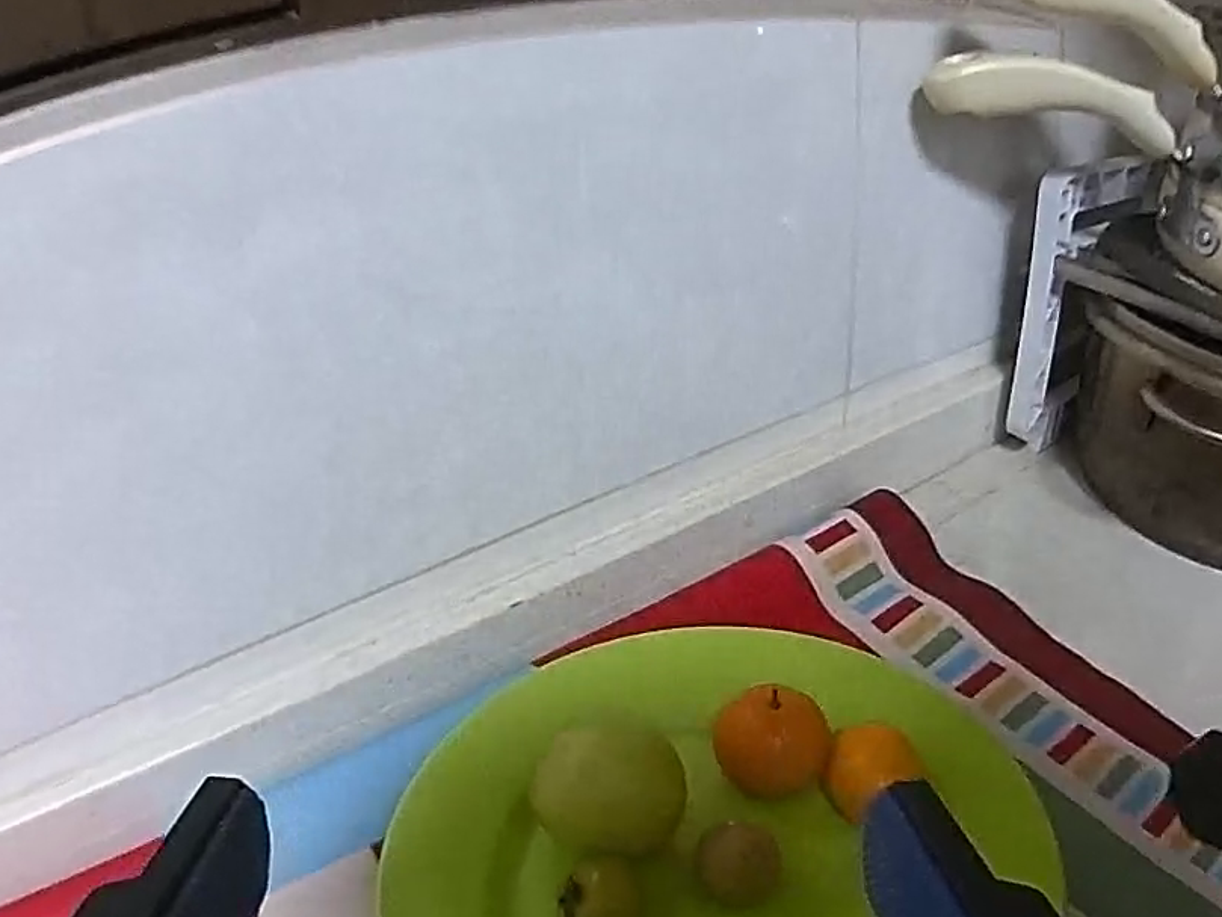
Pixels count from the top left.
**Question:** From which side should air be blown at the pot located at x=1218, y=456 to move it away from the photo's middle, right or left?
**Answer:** left

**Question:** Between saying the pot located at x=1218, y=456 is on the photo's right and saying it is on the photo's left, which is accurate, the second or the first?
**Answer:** the first

